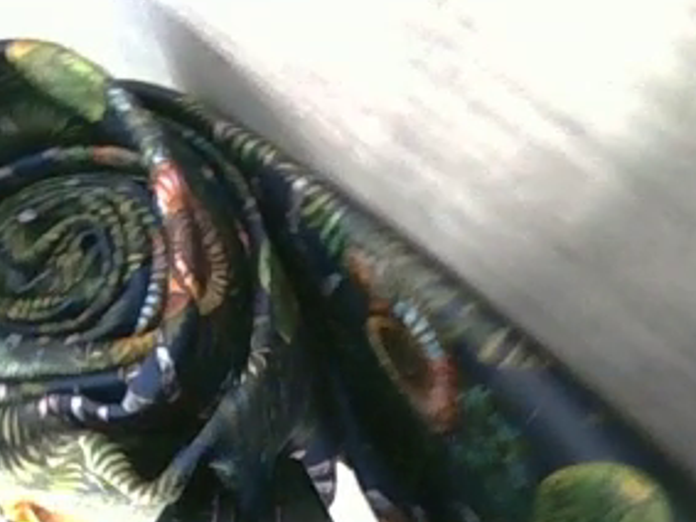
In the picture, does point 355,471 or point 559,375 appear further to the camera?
point 355,471

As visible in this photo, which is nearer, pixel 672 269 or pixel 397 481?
pixel 672 269

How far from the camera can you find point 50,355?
0.384ft

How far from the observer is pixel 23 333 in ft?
0.40

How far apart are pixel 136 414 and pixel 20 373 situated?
1.7 cm

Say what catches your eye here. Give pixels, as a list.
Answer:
- dark multicolour-print rolled fabric tie [99,284]

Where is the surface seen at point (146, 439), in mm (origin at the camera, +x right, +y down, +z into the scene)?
(-24, 22, 114)

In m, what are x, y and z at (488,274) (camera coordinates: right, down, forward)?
(0.014, 0.002, 0.098)

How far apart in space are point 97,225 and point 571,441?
0.07 metres

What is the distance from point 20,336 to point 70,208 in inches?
0.74

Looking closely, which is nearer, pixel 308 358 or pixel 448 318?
pixel 448 318

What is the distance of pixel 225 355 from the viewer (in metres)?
0.11

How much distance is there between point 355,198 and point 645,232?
4.5cm

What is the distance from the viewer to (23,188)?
0.13 m

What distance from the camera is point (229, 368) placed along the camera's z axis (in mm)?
115

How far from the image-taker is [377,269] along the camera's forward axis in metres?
0.11

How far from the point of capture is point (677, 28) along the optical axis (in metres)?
0.06

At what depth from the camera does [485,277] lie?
0.322 ft
